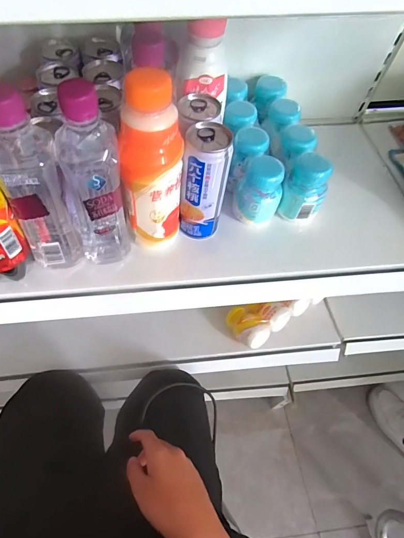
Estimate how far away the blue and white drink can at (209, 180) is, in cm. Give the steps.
Opposite edges: (210, 121), (201, 238)
True size ≈ 13.6 cm
Size in pixels = √((210 − 201)² + (238 − 121)²) = 117 px
Focal length ≈ 340 px
Depth = focal length × true size / size in pixels = 340 × 13.6 / 117 = 39.5 cm
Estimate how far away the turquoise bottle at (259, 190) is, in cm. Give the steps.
Opposite edges: (270, 156), (246, 223)
True size ≈ 8.9 cm
Size in pixels = √((270 − 246)² + (223 − 156)²) = 71 px
Depth = focal length × true size / size in pixels = 340 × 8.9 / 71 = 42.6 cm
